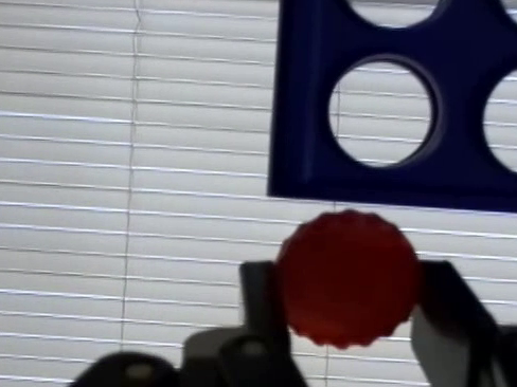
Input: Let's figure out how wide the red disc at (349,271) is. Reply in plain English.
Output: The true width of the red disc at (349,271) is 29mm.
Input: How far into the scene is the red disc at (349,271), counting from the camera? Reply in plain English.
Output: The red disc at (349,271) appears at a camera distance of 154mm.
